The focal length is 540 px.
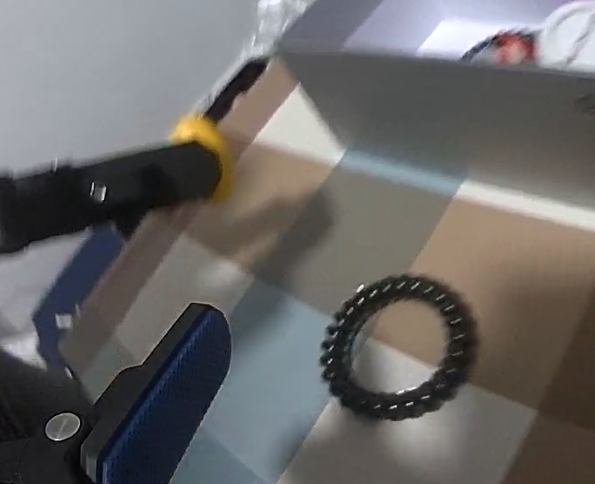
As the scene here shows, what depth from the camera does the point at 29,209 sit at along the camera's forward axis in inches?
4.57

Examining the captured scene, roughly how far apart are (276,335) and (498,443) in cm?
9.4

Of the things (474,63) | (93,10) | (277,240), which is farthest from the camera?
(93,10)

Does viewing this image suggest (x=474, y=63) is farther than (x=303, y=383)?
No

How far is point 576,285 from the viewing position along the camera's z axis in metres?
0.149

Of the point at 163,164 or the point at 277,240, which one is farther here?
the point at 277,240

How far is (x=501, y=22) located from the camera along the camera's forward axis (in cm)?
23.0

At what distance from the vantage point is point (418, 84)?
6.33 inches

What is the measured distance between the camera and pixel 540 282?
0.515 feet

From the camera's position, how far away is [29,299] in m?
0.952

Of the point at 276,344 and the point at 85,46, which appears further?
the point at 85,46

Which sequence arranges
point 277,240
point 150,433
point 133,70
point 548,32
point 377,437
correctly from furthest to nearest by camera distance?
point 133,70
point 277,240
point 548,32
point 377,437
point 150,433

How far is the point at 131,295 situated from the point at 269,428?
4.63 inches

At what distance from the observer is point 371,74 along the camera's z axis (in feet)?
0.568

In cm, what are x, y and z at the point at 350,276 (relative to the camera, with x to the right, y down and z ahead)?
(2.0, 1.3, 20.0)

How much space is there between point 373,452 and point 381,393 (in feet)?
0.063

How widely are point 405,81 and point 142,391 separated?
0.411 ft

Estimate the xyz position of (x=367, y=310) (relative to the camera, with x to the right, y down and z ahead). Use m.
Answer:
(0.024, 0.024, 0.185)

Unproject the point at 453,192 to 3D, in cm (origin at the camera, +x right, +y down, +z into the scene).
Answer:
(5.9, -1.8, 19.5)

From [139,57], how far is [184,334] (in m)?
0.993

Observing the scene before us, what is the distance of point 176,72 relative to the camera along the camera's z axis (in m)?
1.039

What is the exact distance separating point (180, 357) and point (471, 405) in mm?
94

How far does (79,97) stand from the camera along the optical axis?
0.930 m
